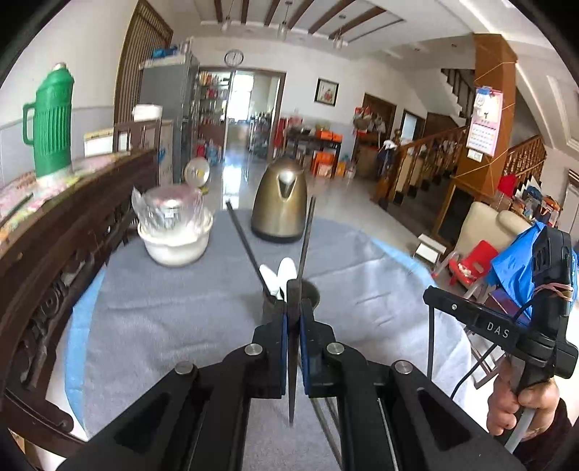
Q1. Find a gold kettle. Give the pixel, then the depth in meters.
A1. (x=280, y=203), 0.56 meters

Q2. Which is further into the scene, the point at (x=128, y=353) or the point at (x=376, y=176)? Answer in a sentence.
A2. The farther one is the point at (x=376, y=176).

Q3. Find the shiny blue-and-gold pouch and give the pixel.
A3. I can't spot any shiny blue-and-gold pouch.

